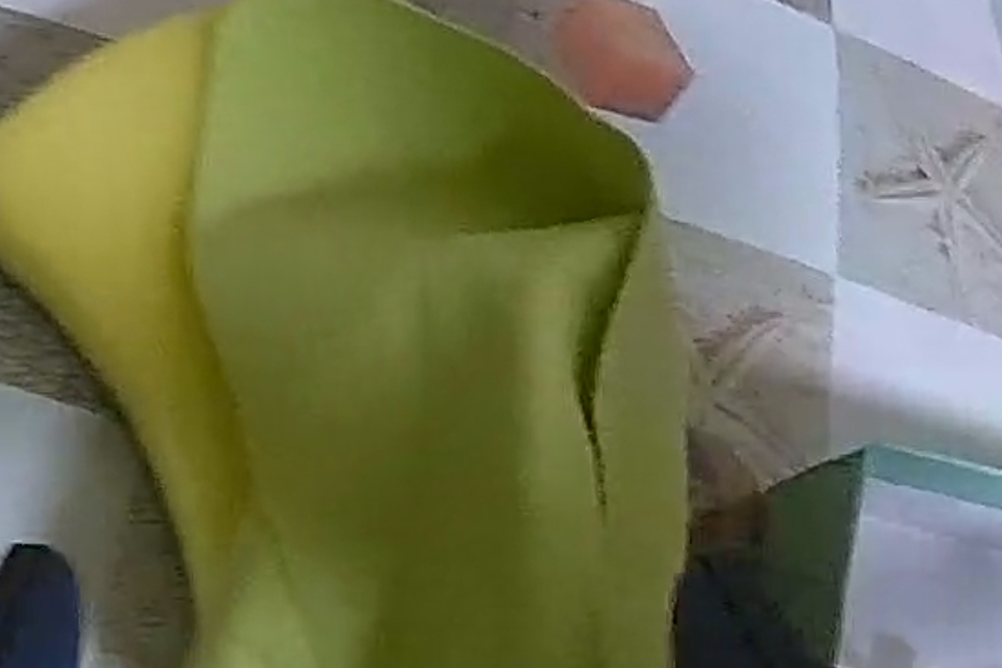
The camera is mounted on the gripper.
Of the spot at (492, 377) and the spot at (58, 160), the spot at (492, 377) is higher.
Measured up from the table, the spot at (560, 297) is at 5.8 centimeters.
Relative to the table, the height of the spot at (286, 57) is 3.6 centimeters.
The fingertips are 4.0 centimeters off the table.
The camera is 17.0 centimeters above the table.
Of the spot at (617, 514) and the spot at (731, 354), the spot at (617, 514) is higher.
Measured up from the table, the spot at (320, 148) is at 3.6 centimeters.
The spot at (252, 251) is 3.7 centimeters above the table.
